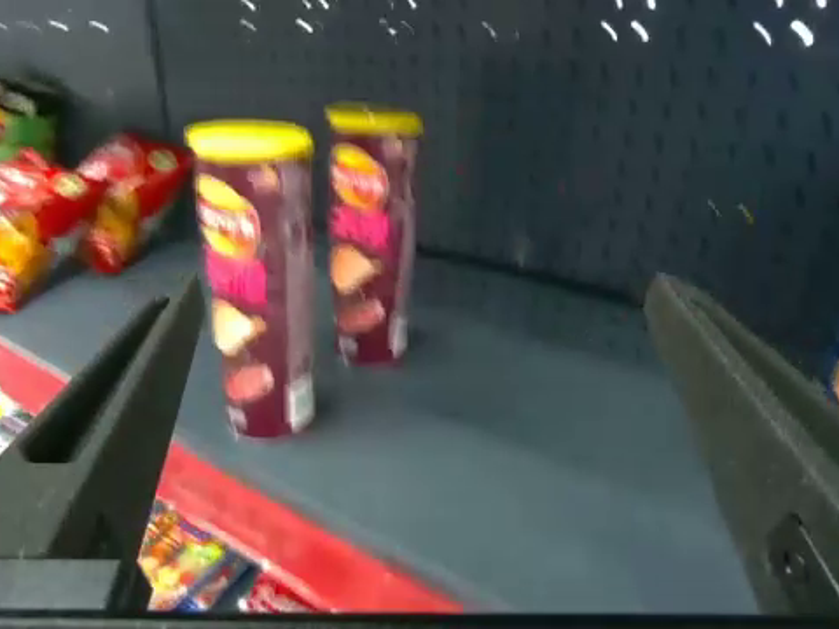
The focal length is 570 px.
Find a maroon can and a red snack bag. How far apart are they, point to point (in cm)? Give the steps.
Maroon can: at (376, 133), depth ≈ 40.2 cm
Red snack bag: at (144, 166), depth ≈ 69.7 cm
Difference across the image ≈ 29.0 cm
Depth difference = 69.7 − 40.2 = 29.5 cm
Distance = √(difference across the image² + depth difference²) = √(29.0² + 29.5²) = 41.4 cm
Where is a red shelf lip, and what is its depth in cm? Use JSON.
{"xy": [346, 582], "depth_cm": 33.5}
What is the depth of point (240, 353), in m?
0.371
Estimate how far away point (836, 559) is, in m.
0.069
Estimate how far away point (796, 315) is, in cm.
44.3
